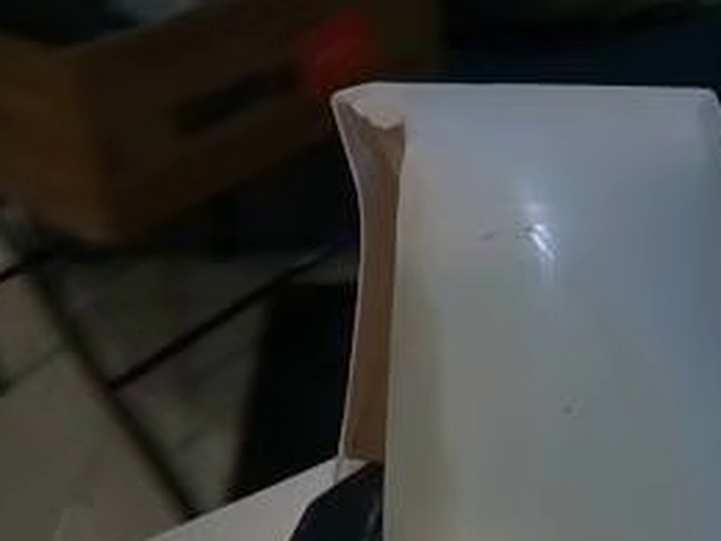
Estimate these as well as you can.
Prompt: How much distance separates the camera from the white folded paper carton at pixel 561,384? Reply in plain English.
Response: The z-distance from the camera to the white folded paper carton at pixel 561,384 is 7.5 centimeters.

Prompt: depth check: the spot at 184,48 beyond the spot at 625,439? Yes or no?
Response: Yes.

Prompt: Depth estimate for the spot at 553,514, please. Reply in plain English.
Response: Along the camera's viewing axis, the spot at 553,514 is 6.9 centimeters out.

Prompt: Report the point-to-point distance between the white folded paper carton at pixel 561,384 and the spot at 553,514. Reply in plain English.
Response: The estimated distance from the spot at 553,514 to the white folded paper carton at pixel 561,384 is 1.0 centimeters.

